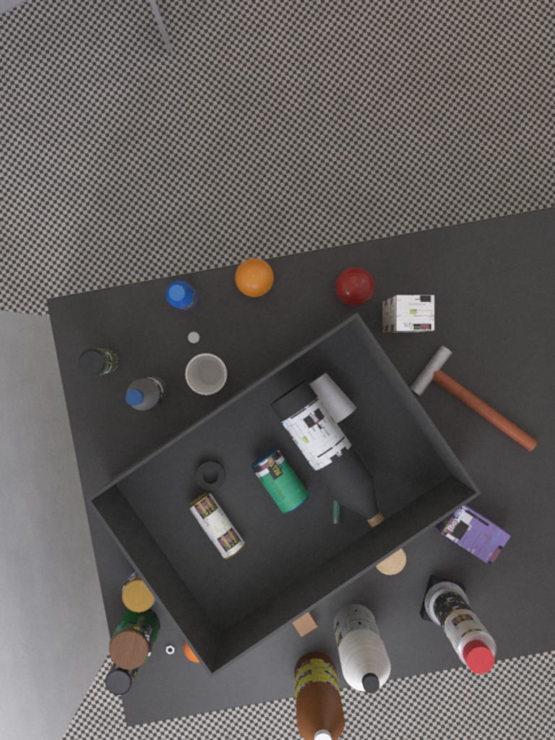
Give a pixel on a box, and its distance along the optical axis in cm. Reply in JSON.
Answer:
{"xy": [408, 313], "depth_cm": 152.7}

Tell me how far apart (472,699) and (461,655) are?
1.156 metres

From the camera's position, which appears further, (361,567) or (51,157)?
(51,157)

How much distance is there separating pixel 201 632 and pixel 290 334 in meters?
0.622

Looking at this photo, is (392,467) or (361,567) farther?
(392,467)

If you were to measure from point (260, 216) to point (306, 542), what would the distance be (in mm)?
1051

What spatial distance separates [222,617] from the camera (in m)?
1.751

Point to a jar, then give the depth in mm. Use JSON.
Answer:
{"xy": [134, 639], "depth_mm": 1608}

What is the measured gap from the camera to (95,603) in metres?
2.246

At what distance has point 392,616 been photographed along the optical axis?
1754mm

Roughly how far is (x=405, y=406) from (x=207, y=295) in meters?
0.470

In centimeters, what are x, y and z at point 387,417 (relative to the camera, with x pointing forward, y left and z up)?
(173.9, -22.9, -9.8)

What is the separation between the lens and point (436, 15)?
7.873 feet

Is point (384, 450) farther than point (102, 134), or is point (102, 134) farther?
point (102, 134)

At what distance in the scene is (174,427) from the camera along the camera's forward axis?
1.742 m

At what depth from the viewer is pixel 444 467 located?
174.2cm

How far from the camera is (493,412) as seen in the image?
5.635 feet

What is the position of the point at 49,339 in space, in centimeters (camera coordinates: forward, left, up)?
(226.0, 61.6, 8.3)

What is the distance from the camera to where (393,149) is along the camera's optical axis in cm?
241.0
